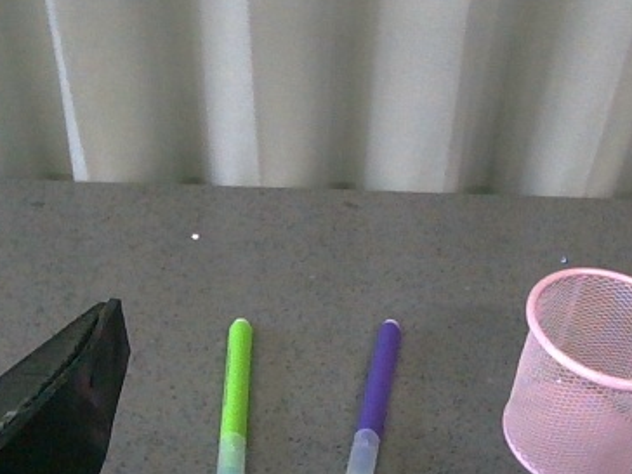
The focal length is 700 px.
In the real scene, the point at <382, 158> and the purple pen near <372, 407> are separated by 284 millimeters, point to point.
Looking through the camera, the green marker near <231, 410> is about 430 millimeters away.
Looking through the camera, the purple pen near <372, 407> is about 438 millimeters away.
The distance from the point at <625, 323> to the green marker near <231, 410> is 242 millimeters.
